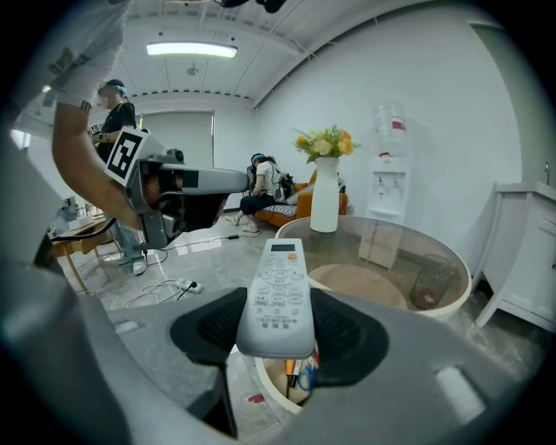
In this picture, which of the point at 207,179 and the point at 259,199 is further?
the point at 259,199

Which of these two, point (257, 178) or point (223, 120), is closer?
point (257, 178)

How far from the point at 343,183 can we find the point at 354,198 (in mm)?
225

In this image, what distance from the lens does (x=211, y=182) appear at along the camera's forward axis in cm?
13.4

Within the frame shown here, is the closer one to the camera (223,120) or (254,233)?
(254,233)

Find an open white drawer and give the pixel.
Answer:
(265, 387)

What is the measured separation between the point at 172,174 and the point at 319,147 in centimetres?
37.3

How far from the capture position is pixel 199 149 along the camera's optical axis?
8.451 ft

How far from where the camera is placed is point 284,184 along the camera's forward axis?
166.2cm

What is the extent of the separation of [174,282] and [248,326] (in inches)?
39.33

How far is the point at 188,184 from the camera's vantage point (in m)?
0.125

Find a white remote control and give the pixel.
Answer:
(280, 298)

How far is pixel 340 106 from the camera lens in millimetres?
1203

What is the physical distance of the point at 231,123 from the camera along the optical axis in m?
2.693

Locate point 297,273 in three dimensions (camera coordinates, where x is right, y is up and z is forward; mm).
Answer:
(15, -45, 112)

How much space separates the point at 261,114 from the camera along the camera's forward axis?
8.853 ft

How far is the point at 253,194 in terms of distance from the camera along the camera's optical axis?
168.9 centimetres

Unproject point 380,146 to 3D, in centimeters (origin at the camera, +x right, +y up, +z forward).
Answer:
(79.5, 60.5, 81.1)

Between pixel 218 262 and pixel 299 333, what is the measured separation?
3.743 feet
